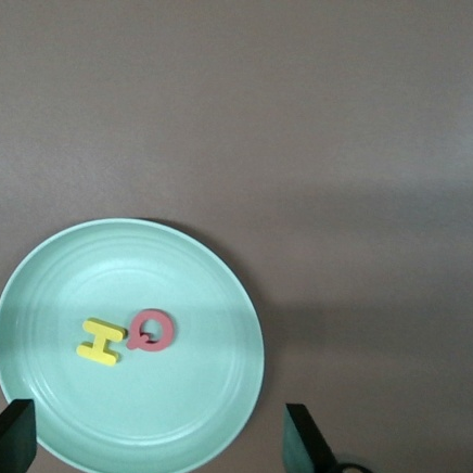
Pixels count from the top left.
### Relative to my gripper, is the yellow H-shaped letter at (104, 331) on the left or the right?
Left for the yellow H-shaped letter at (104, 331).

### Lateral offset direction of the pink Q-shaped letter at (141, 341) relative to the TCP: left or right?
Pretty sure it's left.

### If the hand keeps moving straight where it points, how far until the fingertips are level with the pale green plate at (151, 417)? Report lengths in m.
0.159 metres.

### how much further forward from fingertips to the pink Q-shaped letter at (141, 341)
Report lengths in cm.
Something like 15.0 centimetres.

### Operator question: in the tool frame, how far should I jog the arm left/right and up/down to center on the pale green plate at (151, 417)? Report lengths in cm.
Move the gripper 1.8 centimetres to the left and 7.1 centimetres down.

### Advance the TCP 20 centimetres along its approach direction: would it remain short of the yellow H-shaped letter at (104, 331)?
Nope.

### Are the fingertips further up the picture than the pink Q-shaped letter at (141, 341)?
Nope.

